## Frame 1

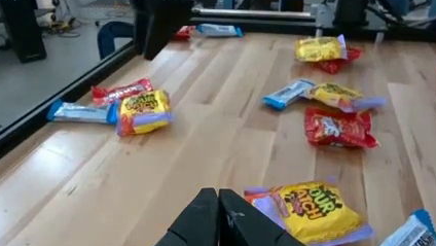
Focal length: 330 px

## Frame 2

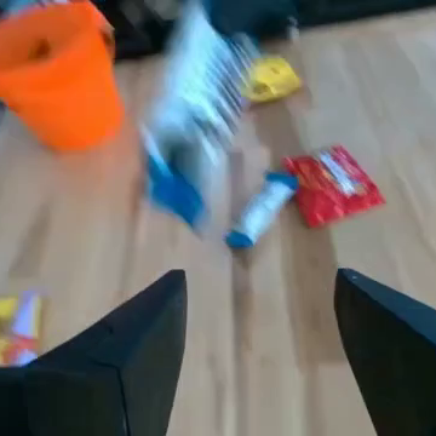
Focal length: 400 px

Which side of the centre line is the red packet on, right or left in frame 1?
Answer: Right
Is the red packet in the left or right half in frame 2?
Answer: Right
